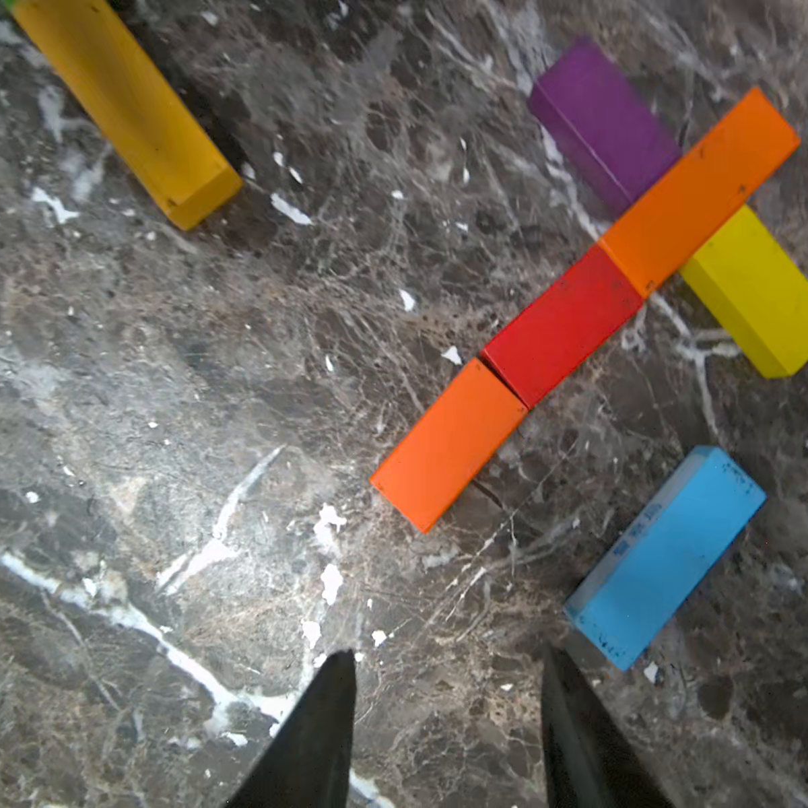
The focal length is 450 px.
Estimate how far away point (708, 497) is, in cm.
17.8
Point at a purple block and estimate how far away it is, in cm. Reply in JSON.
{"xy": [603, 125], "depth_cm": 17.8}
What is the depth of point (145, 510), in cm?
18.1
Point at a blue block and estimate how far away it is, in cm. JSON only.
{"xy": [668, 557], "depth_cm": 17.7}
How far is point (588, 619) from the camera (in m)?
0.17
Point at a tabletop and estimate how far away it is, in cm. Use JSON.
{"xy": [81, 455], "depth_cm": 18.0}
